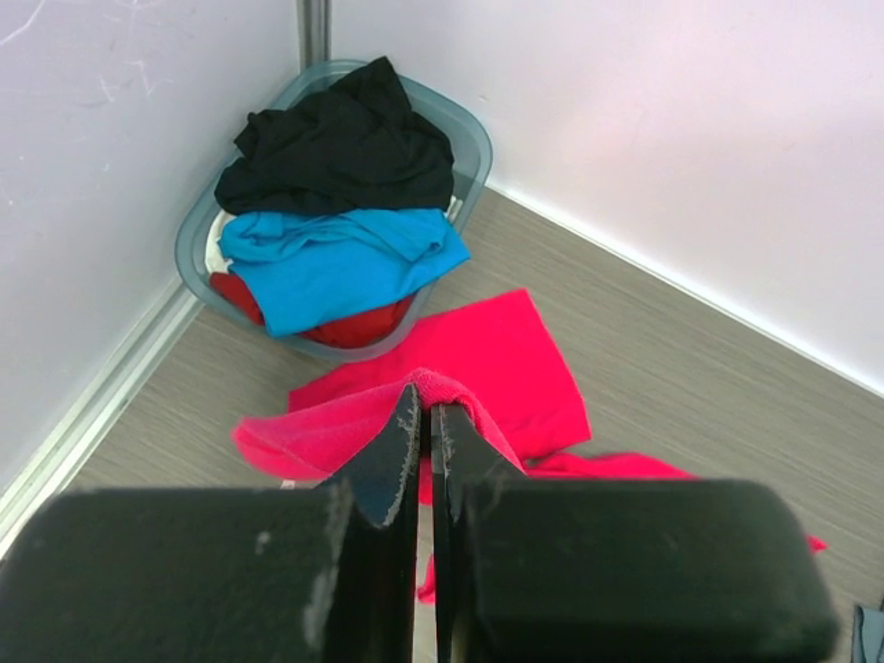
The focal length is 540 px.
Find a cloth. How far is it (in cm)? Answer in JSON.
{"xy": [351, 148], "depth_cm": 57.3}
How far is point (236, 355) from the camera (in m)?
0.570
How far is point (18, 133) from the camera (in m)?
0.352
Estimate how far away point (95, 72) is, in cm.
38.5
